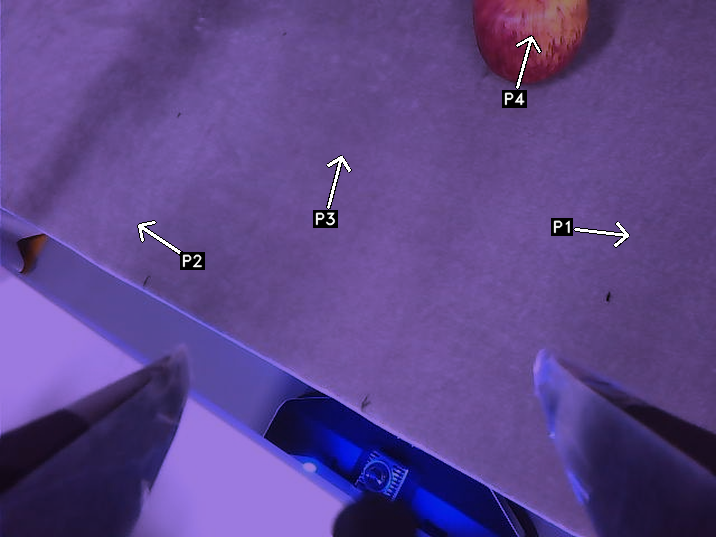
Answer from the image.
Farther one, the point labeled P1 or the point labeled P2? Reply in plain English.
Looks like the point labeled P2.
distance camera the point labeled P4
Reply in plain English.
Approximately 12.1 in.
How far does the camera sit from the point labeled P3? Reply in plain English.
I'd say 15.5 in.
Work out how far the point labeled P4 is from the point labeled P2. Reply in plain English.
About 13.6 in apart.
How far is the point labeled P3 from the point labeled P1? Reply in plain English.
It comes to 8.2 in.
